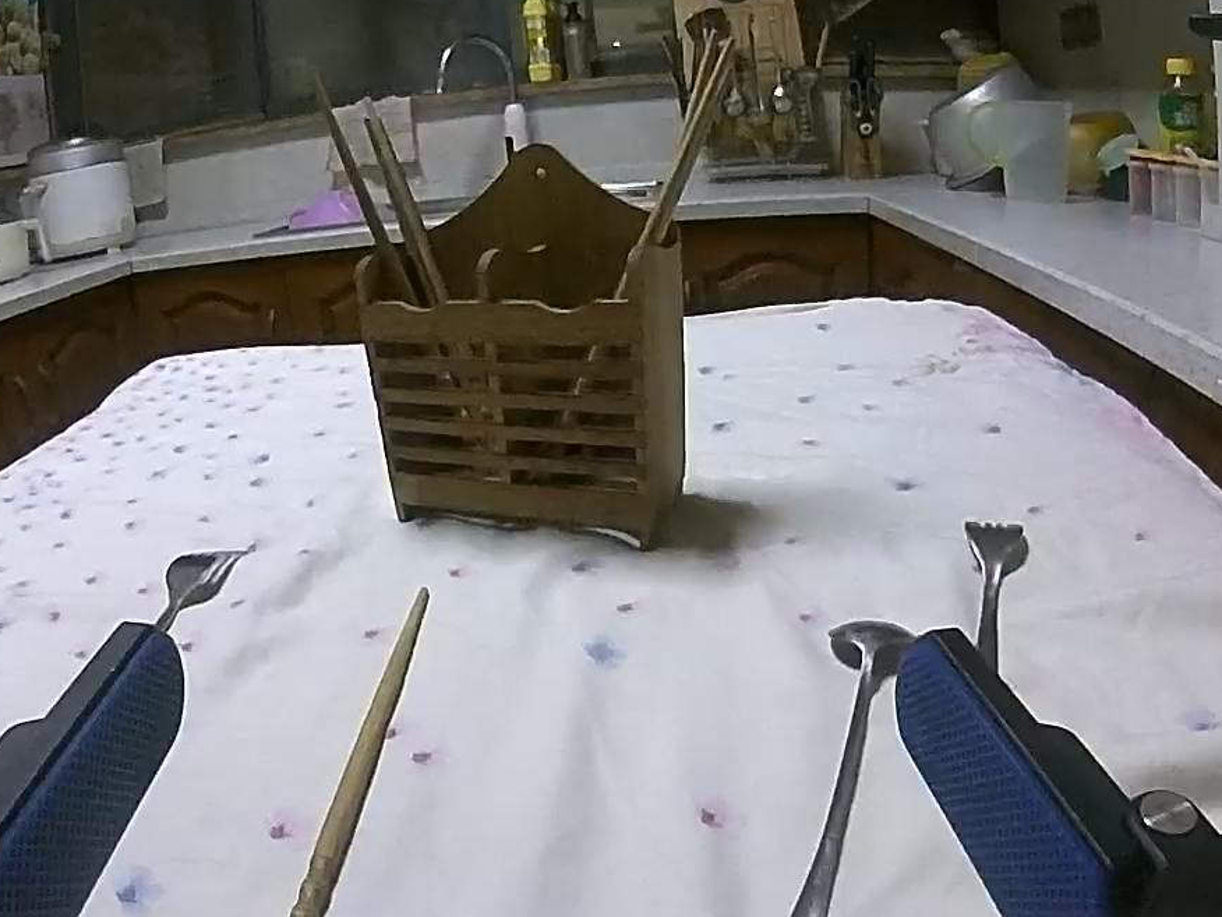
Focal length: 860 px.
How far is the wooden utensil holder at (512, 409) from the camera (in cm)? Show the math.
True size ≈ 18.7 cm
Edge pixels: (519, 154), (522, 522)
Apparent size = √((522 - 519)² + (522 - 154)²) = 368 px
Distance = focal length · true size / apparent size = 860 · 18.7 / 368 = 43.7 cm
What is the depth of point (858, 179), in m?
1.683
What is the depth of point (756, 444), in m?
0.490
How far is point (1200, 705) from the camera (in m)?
0.210
